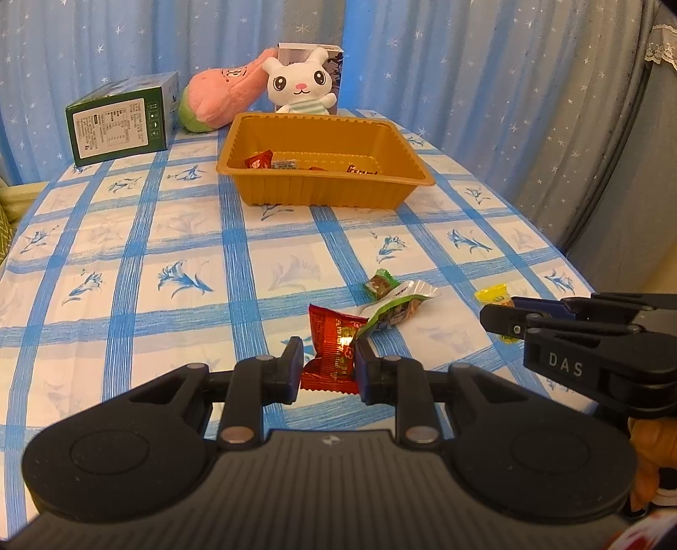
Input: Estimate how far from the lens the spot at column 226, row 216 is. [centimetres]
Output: ~37.5 centimetres
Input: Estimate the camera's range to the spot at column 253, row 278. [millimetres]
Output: ~306 millimetres
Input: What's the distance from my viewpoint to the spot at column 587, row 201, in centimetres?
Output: ~95.6 centimetres
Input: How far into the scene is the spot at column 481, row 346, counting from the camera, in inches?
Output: ~10.7 inches
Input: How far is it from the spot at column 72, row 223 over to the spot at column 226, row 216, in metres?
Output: ~0.235 metres
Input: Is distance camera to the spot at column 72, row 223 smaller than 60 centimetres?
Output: Yes
